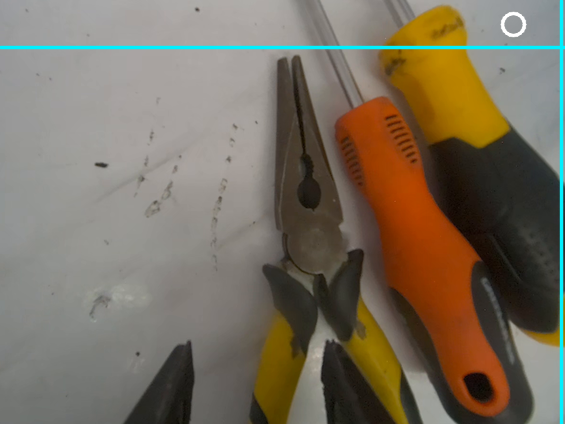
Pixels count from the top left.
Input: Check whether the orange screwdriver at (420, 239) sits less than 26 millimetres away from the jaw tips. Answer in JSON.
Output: {"result": false}
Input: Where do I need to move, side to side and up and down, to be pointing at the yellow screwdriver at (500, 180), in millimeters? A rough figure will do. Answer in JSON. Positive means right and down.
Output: {"right_mm": 73, "down_mm": -45}
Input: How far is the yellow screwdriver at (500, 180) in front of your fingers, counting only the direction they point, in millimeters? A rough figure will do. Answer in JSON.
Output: {"result_mm": 24}
